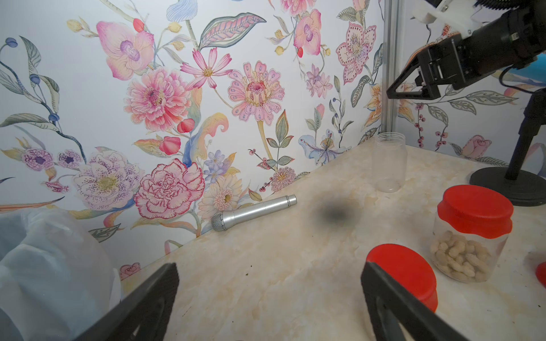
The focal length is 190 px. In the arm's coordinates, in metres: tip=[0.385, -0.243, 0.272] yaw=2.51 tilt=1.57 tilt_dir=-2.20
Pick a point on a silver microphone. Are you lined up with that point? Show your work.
Silver microphone: pixel (224, 219)
Going straight down, the gripper lands: below the image
Gap right in the image ≈ -0.173 m
Gap up in the image ≈ 0.321 m
Image right, in the arm's axes = (cos(yaw), sin(yaw)) = (cos(2.51), sin(2.51)) = (-0.807, 0.590)
Image up, in the arm's axes = (-sin(yaw), cos(yaw)) = (-0.590, -0.807)
Move = gap right × image right + gap up × image up = -0.173 × (-0.807, 0.590) + 0.321 × (-0.590, -0.807) = (-0.050, -0.361) m
Target = tip + move = (0.385, -0.243) + (-0.050, -0.361) = (0.335, -0.604) m
Distance to move = √((-0.050)² + (-0.361)²) = 0.364 m
Lined up (within 0.02 m)? 0.364 ≥ 0.02, so no
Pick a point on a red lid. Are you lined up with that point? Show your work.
Red lid: pixel (476, 210)
Going straight down, the gripper lands: below the image
Gap right in the image ≈ 0.240 m
Gap up in the image ≈ 0.130 m
Image right, in the arm's axes = (cos(yaw), sin(yaw)) = (cos(2.51), sin(2.51)) = (-0.807, 0.590)
Image up, in the arm's axes = (-sin(yaw), cos(yaw)) = (-0.590, -0.807)
Move = gap right × image right + gap up × image up = 0.240 × (-0.807, 0.590) + 0.130 × (-0.590, -0.807) = (-0.270, 0.037) m
Target = tip + move = (0.385, -0.243) + (-0.270, 0.037) = (0.115, -0.206) m
Distance to move = √((-0.270)² + 0.037²) = 0.273 m
Lined up (within 0.02 m)? 0.273 ≥ 0.02, so no
